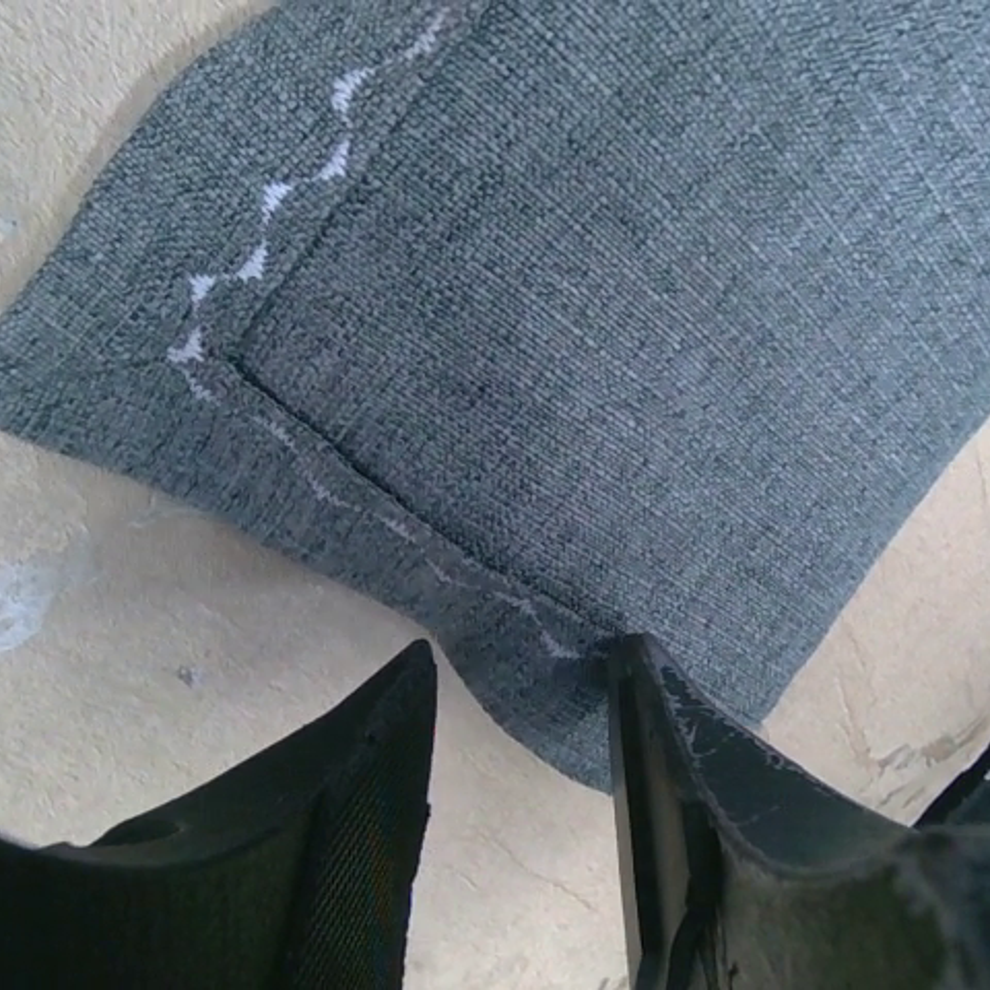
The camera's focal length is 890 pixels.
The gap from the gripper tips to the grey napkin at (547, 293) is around 5.8 cm.
